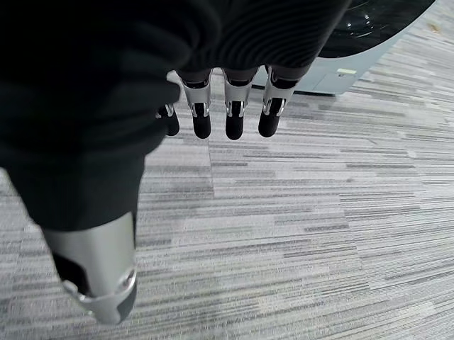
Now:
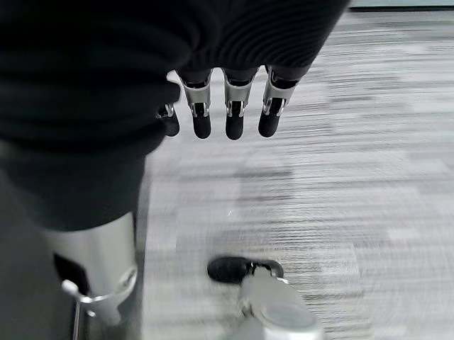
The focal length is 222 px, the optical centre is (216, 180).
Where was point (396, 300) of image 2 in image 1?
out of view
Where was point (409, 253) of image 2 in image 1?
[282, 329]
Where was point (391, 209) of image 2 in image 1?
[267, 281]
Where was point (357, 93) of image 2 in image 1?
[244, 161]
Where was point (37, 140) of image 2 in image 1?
on the gripper
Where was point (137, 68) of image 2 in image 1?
on the gripper
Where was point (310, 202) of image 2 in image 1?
[191, 277]
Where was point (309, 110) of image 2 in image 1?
[199, 173]
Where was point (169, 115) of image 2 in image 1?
on the gripper
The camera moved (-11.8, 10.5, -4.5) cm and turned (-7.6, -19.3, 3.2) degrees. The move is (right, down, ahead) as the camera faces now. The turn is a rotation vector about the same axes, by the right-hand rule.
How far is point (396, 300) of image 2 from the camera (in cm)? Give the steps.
In image 1: out of view, so can't triangulate
Estimated depth ≈ 53.1 cm
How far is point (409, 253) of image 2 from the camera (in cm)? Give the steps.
In image 1: (282, 329)
Lens distortion: small
Corrected for the turn = (282, 329) rotated by (7.6, 19.3, -3.2) degrees = (375, 305)
Parallax in y = 305 - 253 = 52 px
Pixels from centre = 305 - 180 = 125 px
Depth = (focal length × move down - pixels from centre × move ahead) / parallax = (222 × 10.5 - 125 × (-4.5)) / 52 = (2331 - (-562.5)) / 52 = 2893.5 / 52 = 55.6 cm
